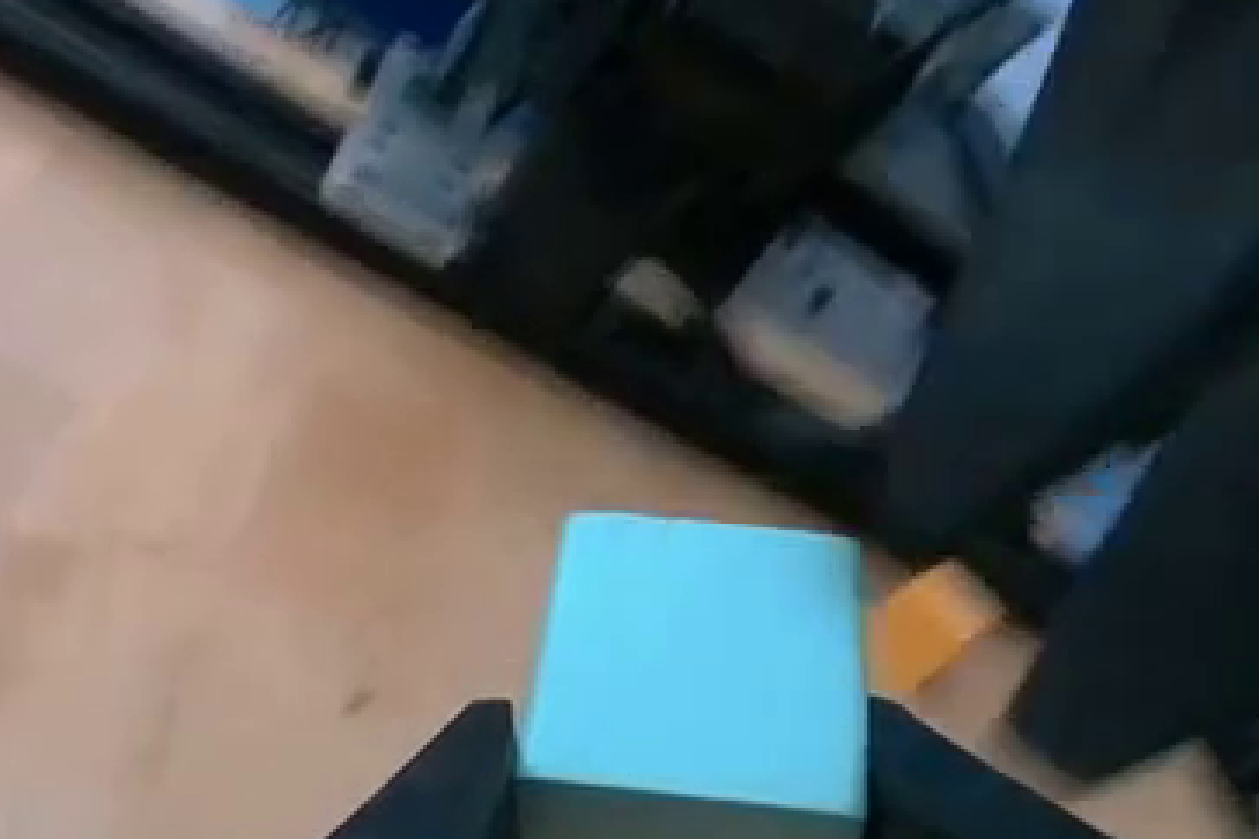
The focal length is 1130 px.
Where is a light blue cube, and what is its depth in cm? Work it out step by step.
Pixel: (688, 785)
Opposite edges: (530, 711), (864, 748)
Apparent size = sqrt((864 - 530)^2 + (748 - 711)^2) = 336 px
Real size ≈ 2.8 cm
Distance = focal length * real size / apparent size = 1130 * 2.8 / 336 = 9.4 cm
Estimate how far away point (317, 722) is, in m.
0.242
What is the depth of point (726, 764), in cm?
9.1
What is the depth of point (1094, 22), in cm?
10.4
